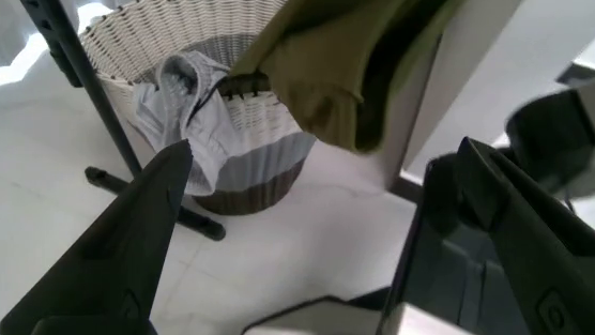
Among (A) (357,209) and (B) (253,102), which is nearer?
(B) (253,102)

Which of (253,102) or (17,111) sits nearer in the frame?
(253,102)

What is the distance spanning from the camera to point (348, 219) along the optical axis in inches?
36.82

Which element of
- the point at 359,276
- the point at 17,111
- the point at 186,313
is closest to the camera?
the point at 186,313

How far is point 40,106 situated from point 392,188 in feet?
3.413

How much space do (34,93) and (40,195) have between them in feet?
1.149

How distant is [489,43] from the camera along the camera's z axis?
0.570 metres

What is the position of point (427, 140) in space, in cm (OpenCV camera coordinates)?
(30.1, -6.2, 80.7)

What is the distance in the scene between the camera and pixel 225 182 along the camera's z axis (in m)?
0.729

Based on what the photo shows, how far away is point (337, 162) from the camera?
1.018 m

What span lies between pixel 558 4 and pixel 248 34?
584 millimetres

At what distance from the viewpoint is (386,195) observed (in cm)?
99.0

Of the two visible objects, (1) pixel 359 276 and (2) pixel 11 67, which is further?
(2) pixel 11 67

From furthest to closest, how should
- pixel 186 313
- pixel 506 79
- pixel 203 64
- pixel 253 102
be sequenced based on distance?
pixel 186 313 → pixel 506 79 → pixel 253 102 → pixel 203 64

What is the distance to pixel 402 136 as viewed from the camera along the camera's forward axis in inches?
43.73

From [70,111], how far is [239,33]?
0.577m

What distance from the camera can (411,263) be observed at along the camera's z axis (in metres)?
0.382

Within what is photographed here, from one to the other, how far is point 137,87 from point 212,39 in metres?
0.324

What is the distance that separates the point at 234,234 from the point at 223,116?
0.447m

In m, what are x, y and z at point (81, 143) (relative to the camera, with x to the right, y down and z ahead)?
(-0.592, -0.065, 0.948)

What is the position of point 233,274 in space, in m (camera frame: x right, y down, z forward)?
(-0.149, 0.251, 0.820)

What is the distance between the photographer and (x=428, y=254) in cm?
39.0

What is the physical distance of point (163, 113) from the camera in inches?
20.04
